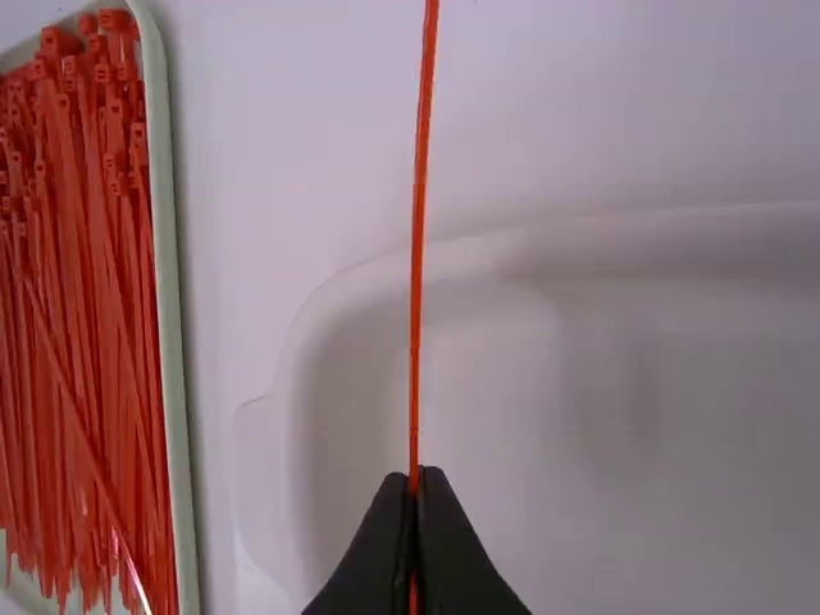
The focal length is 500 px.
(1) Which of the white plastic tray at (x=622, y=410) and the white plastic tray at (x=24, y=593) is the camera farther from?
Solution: That would be the white plastic tray at (x=24, y=593).
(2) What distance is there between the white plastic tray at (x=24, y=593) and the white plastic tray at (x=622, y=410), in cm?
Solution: Roughly 46.0 centimeters in a straight line.
